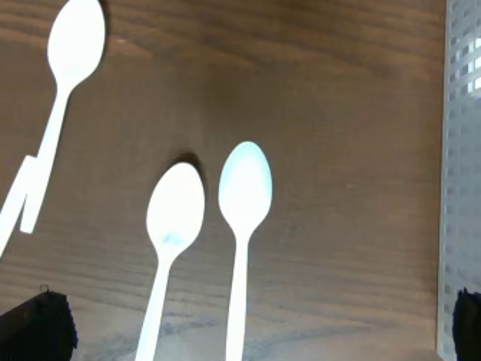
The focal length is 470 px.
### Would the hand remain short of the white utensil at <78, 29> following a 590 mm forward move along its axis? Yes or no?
no

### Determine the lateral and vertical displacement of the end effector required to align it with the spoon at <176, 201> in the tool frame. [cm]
left: 5.5 cm / down: 9.6 cm

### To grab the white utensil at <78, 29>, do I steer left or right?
left

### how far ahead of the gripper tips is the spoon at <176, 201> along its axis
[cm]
20.0 cm

